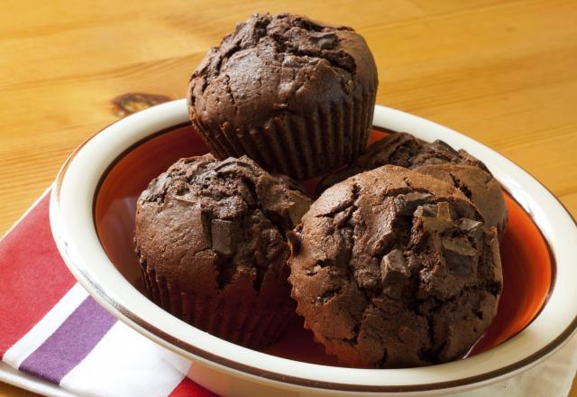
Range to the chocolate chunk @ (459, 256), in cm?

39.8 centimetres

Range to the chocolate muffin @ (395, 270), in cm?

38.8 centimetres

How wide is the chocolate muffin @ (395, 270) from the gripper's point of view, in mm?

74 millimetres

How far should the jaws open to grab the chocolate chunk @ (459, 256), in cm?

1.1 centimetres

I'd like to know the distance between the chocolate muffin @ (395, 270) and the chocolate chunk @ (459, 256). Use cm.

2.5 centimetres

